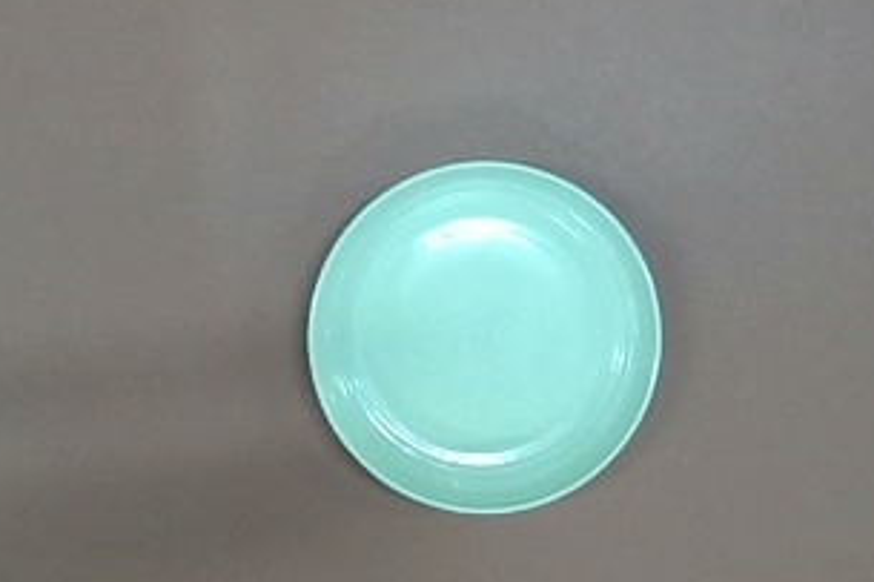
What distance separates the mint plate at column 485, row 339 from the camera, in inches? 25.2 inches
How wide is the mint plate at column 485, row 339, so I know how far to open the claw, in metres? 0.198 metres
